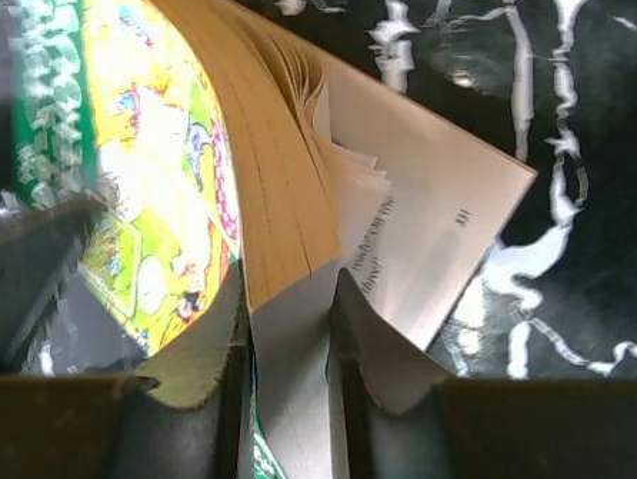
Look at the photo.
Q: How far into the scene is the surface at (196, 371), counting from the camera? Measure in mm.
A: 80 mm
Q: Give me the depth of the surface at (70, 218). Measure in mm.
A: 186 mm
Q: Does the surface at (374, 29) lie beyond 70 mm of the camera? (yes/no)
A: yes
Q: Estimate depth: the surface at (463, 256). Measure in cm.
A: 15.2 cm
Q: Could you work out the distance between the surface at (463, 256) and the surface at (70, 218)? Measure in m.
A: 0.128 m
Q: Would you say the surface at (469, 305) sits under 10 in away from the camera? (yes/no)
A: yes
